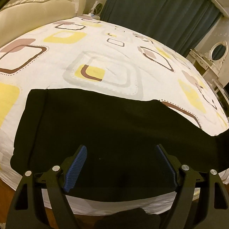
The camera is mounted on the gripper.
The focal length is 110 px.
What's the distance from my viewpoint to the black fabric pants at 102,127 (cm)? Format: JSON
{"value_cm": 17.0}
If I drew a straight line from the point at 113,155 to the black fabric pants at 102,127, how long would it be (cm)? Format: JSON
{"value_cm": 4.8}
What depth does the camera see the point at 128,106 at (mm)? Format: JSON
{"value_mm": 227}
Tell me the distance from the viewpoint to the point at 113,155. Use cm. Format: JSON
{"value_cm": 15.1}
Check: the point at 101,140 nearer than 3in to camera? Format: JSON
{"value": false}
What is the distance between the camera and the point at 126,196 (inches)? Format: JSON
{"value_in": 5.0}
